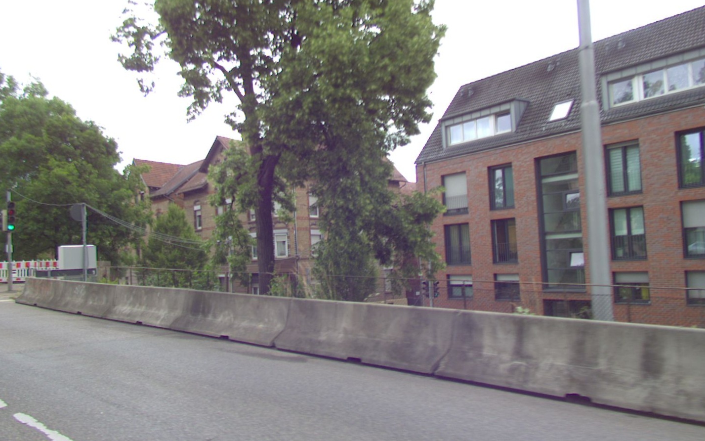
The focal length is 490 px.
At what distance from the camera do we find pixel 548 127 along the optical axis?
2463 centimetres

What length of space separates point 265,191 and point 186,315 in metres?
4.78

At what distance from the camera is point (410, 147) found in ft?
52.8

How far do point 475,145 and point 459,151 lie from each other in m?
0.92

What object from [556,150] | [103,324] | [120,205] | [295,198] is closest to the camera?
[103,324]

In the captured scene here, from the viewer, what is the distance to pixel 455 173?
2786cm

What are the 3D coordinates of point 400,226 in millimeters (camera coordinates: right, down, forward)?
(1179, 148, 12373)

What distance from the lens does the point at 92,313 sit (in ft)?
39.8

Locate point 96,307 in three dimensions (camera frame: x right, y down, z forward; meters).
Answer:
(-6.52, 2.14, 12.10)

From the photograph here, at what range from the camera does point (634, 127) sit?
2189 centimetres

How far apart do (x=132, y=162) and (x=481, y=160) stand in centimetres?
4168

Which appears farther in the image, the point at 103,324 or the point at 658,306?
the point at 658,306

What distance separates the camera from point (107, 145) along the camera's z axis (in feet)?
96.4

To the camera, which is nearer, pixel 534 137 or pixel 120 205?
pixel 534 137

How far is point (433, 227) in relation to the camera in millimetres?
12909

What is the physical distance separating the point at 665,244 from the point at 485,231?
8059mm

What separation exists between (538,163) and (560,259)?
515 centimetres

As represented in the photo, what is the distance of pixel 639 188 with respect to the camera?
2199cm

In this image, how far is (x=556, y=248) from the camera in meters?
26.0

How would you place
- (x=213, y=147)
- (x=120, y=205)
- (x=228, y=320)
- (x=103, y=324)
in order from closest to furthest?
(x=228, y=320)
(x=103, y=324)
(x=120, y=205)
(x=213, y=147)

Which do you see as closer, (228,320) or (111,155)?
(228,320)

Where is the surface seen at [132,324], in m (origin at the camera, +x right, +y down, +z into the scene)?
(-4.99, 2.28, 10.81)

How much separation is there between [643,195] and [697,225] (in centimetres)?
222
